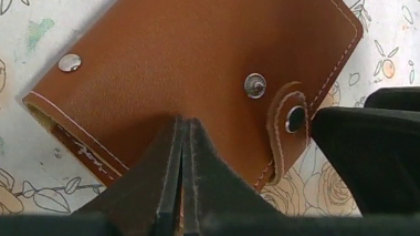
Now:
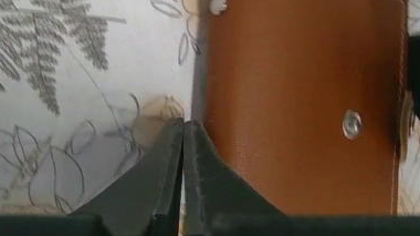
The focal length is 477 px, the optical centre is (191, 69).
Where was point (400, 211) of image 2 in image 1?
[287, 187]
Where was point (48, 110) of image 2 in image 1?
out of view
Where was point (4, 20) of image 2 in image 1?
out of view
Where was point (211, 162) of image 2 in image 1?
on the gripper
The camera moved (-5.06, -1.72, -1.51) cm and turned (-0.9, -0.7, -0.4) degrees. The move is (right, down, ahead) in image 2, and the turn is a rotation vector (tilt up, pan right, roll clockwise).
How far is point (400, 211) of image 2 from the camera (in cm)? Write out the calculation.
Match in image 1: (287, 187)
Lens distortion: small
Corrected for the turn = (287, 187) rotated by (0.9, 0.7, 0.4) degrees = (292, 180)
Shift in x = 292 - 400 = -108 px
Pixels from centre = 292 - 191 = 101 px
Depth = (focal length * move right - pixels from centre * move ahead) / shift = (477 * (-5.06) - 101 * (-1.51)) / (-108) = (-2413.62 - (-152.51)) / (-108) = -2261.11 / (-108) = 20.9 cm
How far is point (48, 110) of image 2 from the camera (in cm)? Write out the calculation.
Match in image 1: out of view, so can't triangulate
Depth ~ 13.3 cm
